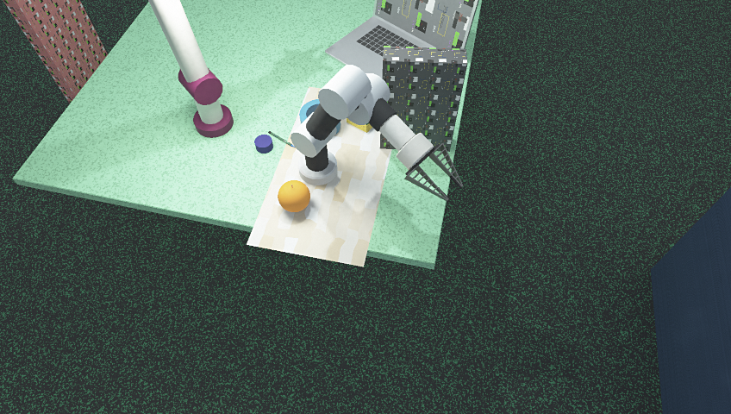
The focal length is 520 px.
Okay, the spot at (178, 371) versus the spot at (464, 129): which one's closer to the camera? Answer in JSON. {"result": "spot at (178, 371)"}
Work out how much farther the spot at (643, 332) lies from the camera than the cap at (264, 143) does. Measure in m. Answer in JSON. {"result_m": 0.66}
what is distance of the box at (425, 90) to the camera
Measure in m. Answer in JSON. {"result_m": 1.25}
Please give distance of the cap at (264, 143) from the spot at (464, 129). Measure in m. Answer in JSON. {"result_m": 1.51}
